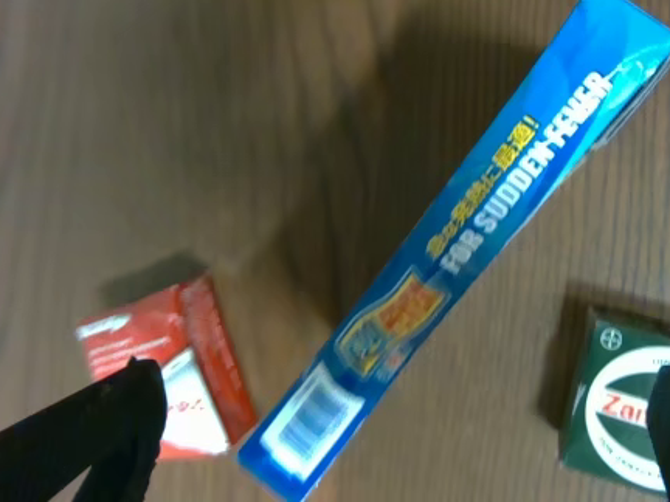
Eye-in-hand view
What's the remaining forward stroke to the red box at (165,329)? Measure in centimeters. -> Estimated 12.8 cm.
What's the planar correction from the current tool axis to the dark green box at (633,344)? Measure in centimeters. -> Move 8.6 cm right and 5.1 cm down.
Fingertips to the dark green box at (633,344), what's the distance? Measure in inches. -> approx 5.1 in
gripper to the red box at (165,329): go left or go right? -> Should be left.
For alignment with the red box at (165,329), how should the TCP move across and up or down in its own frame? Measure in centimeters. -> It's 11.9 cm left and 7.9 cm down.
